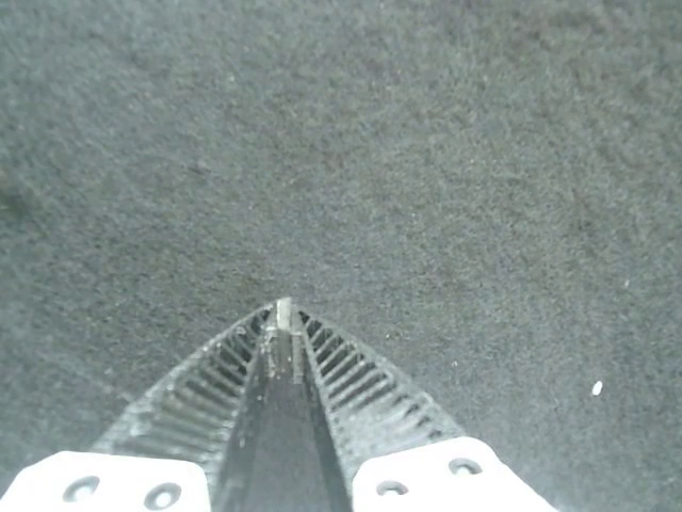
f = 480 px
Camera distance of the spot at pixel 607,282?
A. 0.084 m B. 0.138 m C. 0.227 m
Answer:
B
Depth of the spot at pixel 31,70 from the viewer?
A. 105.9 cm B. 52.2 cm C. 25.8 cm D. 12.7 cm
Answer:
D
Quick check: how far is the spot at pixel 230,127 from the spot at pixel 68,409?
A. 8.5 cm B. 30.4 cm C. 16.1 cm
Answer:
A
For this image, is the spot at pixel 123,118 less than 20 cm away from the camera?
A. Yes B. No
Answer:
A
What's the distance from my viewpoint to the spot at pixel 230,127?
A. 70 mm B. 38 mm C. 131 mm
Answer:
C
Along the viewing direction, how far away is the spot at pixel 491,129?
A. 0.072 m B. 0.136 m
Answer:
B
